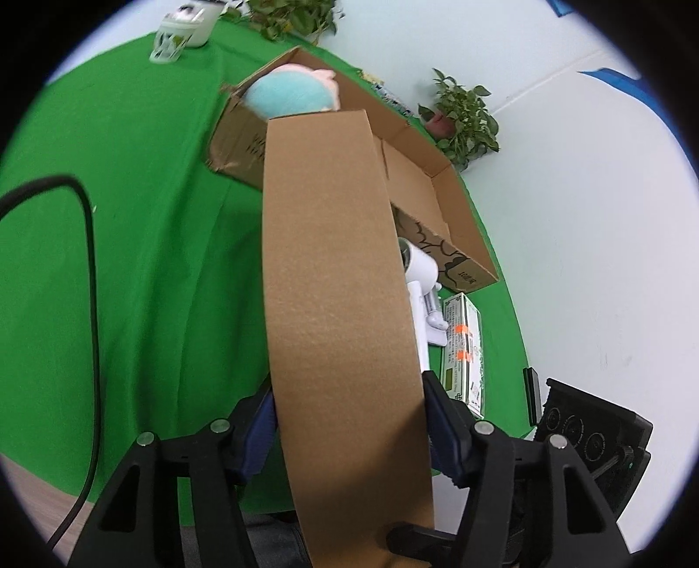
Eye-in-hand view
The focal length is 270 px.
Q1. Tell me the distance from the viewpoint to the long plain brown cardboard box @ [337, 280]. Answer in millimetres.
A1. 101 mm

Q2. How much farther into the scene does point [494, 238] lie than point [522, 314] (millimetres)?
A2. 151 mm

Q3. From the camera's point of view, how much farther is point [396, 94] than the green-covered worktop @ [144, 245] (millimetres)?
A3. 860 mm

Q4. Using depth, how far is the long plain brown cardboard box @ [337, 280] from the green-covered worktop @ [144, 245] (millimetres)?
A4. 139 mm

